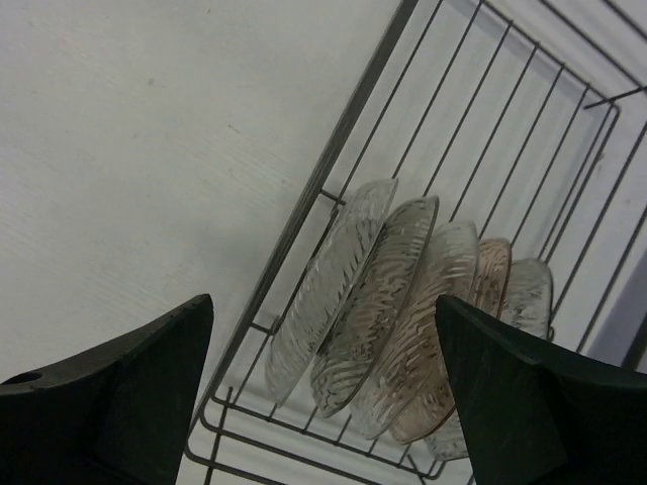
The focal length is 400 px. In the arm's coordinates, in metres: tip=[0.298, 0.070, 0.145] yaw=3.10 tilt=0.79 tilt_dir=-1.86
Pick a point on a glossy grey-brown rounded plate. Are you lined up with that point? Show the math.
Glossy grey-brown rounded plate: pixel (345, 359)
Where the gripper would land if it went straight down: (275, 260)
Offset right in the picture ≈ 0.024 m
Offset up in the picture ≈ -0.041 m
Picture right, in the arm's axes = (cos(yaw), sin(yaw)) = (cos(3.10), sin(3.10)) = (-0.999, 0.042)
Picture up, in the arm's axes = (-sin(yaw), cos(yaw)) = (-0.042, -0.999)
Move = offset right × picture right + offset up × picture up = 0.024 × (-0.999, 0.042) + (-0.041) × (-0.042, -0.999) = (-0.022, 0.042) m
Target = tip + move = (0.298, 0.070) + (-0.022, 0.042) = (0.276, 0.112) m
Length of the move = √((-0.022)² + 0.042²) = 0.047 m
Lined up (within 0.02 m)? 0.047 ≥ 0.02, so no
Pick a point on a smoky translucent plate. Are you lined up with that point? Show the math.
Smoky translucent plate: pixel (338, 263)
Where the gripper would land if it went straight down: (275, 260)
Offset right in the picture ≈ 0.020 m
Offset up in the picture ≈ 0.010 m
Picture right, in the arm's axes = (cos(yaw), sin(yaw)) = (cos(3.10), sin(3.10)) = (-0.999, 0.042)
Picture up, in the arm's axes = (-sin(yaw), cos(yaw)) = (-0.042, -0.999)
Move = offset right × picture right + offset up × picture up = 0.020 × (-0.999, 0.042) + 0.010 × (-0.042, -0.999) = (-0.020, -0.009) m
Target = tip + move = (0.298, 0.070) + (-0.020, -0.009) = (0.278, 0.061) m
Length of the move = √((-0.020)² + (-0.009)²) = 0.022 m
Lined up (within 0.02 m)? 0.022 ≥ 0.02, so no
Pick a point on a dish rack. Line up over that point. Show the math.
Dish rack: pixel (538, 151)
Where the gripper would land if it went straight down: (275, 260)
Offset right in the picture ≈ 0.232 m
Offset up in the picture ≈ 0.088 m
Picture right, in the arm's axes = (cos(yaw), sin(yaw)) = (cos(3.10), sin(3.10)) = (-0.999, 0.042)
Picture up, in the arm's axes = (-sin(yaw), cos(yaw)) = (-0.042, -0.999)
Move = offset right × picture right + offset up × picture up = 0.232 × (-0.999, 0.042) + 0.088 × (-0.042, -0.999) = (-0.235, -0.078) m
Target = tip + move = (0.298, 0.070) + (-0.235, -0.078) = (0.063, -0.008) m
Length of the move = √((-0.235)² + (-0.078)²) = 0.248 m
Lined up before the move (within 0.02 m)? 0.248 ≥ 0.02, so no
